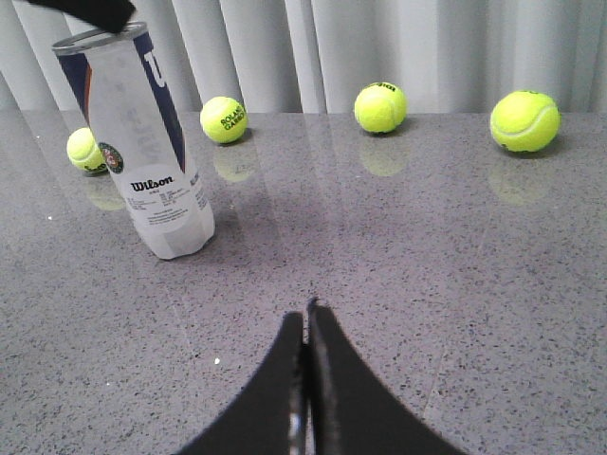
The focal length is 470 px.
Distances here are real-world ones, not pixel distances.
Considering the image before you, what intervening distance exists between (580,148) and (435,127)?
0.170 meters

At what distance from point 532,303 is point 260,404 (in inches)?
12.26

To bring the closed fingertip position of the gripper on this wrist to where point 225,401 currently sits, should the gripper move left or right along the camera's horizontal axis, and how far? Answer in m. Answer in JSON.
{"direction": "left", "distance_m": 0.052}

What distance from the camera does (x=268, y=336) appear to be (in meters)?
0.346

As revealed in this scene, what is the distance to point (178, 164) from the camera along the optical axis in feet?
1.332

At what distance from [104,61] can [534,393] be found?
1.170 ft

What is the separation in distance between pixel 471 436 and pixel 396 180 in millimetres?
302

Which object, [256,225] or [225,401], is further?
[256,225]

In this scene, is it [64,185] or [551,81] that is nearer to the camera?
[551,81]

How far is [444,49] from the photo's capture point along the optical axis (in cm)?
61.0

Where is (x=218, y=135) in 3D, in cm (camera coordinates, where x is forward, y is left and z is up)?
(67.5, 11.8, 11.8)

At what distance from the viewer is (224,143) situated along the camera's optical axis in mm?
694

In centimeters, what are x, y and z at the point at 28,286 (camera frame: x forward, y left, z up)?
(45.3, 26.1, -6.7)

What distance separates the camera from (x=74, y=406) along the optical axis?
32.2cm

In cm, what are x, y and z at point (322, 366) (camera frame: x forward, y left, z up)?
(8.7, -0.4, -2.8)

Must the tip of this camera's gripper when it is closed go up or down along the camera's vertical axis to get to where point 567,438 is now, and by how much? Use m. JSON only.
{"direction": "down", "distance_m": 0.086}

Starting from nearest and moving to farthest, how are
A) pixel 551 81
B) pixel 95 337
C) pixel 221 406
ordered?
pixel 221 406, pixel 95 337, pixel 551 81

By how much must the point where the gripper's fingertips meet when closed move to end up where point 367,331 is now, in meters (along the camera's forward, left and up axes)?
(0.219, -0.045, -0.050)

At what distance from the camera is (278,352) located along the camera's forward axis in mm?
91

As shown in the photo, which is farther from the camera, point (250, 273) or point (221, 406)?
point (250, 273)

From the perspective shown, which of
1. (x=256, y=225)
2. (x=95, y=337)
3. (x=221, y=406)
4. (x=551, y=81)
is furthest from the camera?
(x=551, y=81)

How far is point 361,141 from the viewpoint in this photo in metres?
0.620

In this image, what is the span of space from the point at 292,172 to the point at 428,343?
311 mm

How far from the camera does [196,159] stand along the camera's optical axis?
0.657 m

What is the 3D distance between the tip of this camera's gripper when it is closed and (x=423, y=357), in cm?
21.6

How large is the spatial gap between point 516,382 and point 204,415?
0.193 metres

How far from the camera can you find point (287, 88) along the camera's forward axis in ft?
2.505
